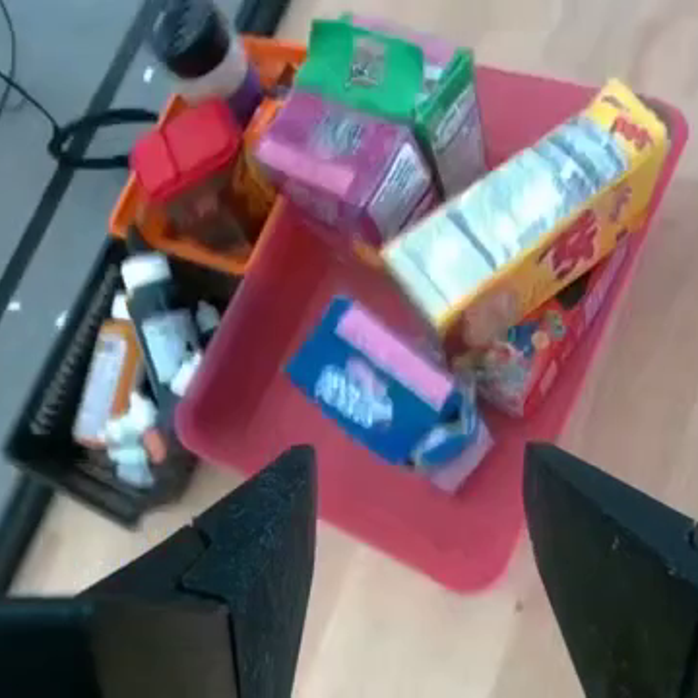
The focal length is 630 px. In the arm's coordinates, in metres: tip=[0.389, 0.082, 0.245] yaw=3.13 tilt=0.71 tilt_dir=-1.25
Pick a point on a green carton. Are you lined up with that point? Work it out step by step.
Green carton: pixel (394, 70)
Spot straight below the gripper: (502, 529)
Gap right in the picture ≈ -0.027 m
Gap up in the picture ≈ 0.198 m
Picture right, in the arm's axes = (cos(yaw), sin(yaw)) = (cos(3.13), sin(3.13)) = (-1.000, 0.012)
Picture up, in the arm's axes = (-sin(yaw), cos(yaw)) = (-0.012, -1.000)
Move = gap right · picture right + gap up · picture up = -0.027 · (-1.000, 0.012) + 0.198 · (-0.012, -1.000) = (0.025, -0.198) m
New position = tip + move = (0.389, 0.082) + (0.025, -0.198) = (0.414, -0.116) m
Distance to move = √(0.025² + (-0.198)²) = 0.200 m
Lined up (within 0.02 m)? 0.200 ≥ 0.02, so no
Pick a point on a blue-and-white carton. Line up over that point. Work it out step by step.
Blue-and-white carton: pixel (379, 388)
Spot straight below the gripper: (502, 529)
Gap right in the picture ≈ -0.038 m
Gap up in the picture ≈ 0.050 m
Picture right, in the arm's axes = (cos(yaw), sin(yaw)) = (cos(3.13), sin(3.13)) = (-1.000, 0.012)
Picture up, in the arm's axes = (-sin(yaw), cos(yaw)) = (-0.012, -1.000)
Move = gap right · picture right + gap up · picture up = -0.038 · (-1.000, 0.012) + 0.050 · (-0.012, -1.000) = (0.037, -0.050) m
New position = tip + move = (0.389, 0.082) + (0.037, -0.050) = (0.426, 0.032) m
Distance to move = √(0.037² + (-0.050)²) = 0.062 m
Lined up to begin with (within 0.02 m)? 0.062 ≥ 0.02, so no
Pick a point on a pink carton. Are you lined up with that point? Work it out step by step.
Pink carton: pixel (338, 158)
Spot straight below the gripper: (502, 529)
Gap right in the picture ≈ -0.054 m
Gap up in the picture ≈ 0.155 m
Picture right, in the arm's axes = (cos(yaw), sin(yaw)) = (cos(3.13), sin(3.13)) = (-1.000, 0.012)
Picture up, in the arm's axes = (-sin(yaw), cos(yaw)) = (-0.012, -1.000)
Move = gap right · picture right + gap up · picture up = -0.054 · (-1.000, 0.012) + 0.155 · (-0.012, -1.000) = (0.052, -0.156) m
New position = tip + move = (0.389, 0.082) + (0.052, -0.156) = (0.441, -0.074) m
Distance to move = √(0.052² + (-0.156)²) = 0.164 m
Lined up (within 0.02 m)? 0.164 ≥ 0.02, so no
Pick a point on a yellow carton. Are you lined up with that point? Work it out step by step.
Yellow carton: pixel (538, 204)
Spot straight below the gripper: (502, 529)
Gap right in the picture ≈ 0.029 m
Gap up in the picture ≈ 0.118 m
Picture right, in the arm's axes = (cos(yaw), sin(yaw)) = (cos(3.13), sin(3.13)) = (-1.000, 0.012)
Picture up, in the arm's axes = (-sin(yaw), cos(yaw)) = (-0.012, -1.000)
Move = gap right · picture right + gap up · picture up = 0.029 · (-1.000, 0.012) + 0.118 · (-0.012, -1.000) = (-0.030, -0.118) m
New position = tip + move = (0.389, 0.082) + (-0.030, -0.118) = (0.359, -0.036) m
Distance to move = √((-0.030)² + (-0.118)²) = 0.122 m
Lined up (within 0.02 m)? 0.122 ≥ 0.02, so no
